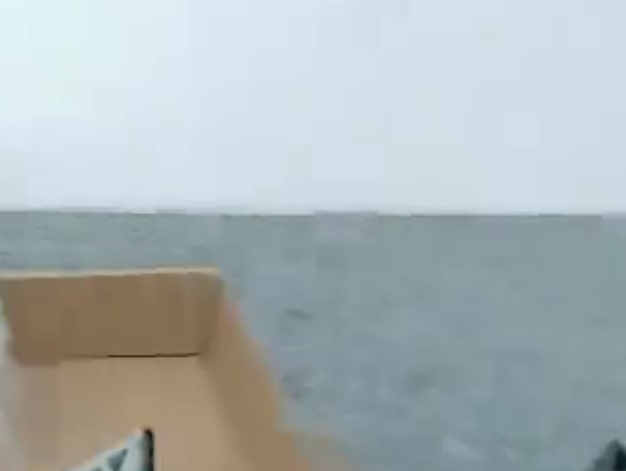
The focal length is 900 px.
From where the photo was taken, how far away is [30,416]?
39.7cm

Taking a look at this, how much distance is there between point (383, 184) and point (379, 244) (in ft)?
0.163

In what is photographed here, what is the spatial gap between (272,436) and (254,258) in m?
0.187

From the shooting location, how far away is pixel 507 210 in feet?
2.281

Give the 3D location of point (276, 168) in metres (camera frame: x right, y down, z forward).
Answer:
(-0.024, -0.043, 0.588)

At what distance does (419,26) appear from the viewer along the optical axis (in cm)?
56.7

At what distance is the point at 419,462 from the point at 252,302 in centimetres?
13.6

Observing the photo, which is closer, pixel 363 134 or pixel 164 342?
pixel 164 342

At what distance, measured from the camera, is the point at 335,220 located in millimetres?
616

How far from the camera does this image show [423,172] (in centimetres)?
64.1

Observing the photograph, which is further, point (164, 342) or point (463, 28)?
point (463, 28)

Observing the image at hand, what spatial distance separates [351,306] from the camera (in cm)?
53.8

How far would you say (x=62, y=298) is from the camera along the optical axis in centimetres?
40.6

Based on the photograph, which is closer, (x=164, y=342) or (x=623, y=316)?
(x=164, y=342)

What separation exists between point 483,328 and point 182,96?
0.750 ft

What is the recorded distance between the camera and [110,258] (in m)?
0.515

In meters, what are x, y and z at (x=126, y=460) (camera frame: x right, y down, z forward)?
(-0.025, 0.030, 0.116)

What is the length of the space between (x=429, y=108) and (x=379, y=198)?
0.234 ft

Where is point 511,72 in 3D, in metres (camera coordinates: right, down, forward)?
(0.130, -0.106, 0.617)

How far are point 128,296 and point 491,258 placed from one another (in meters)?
0.295

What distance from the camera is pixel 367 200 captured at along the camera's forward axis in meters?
0.636
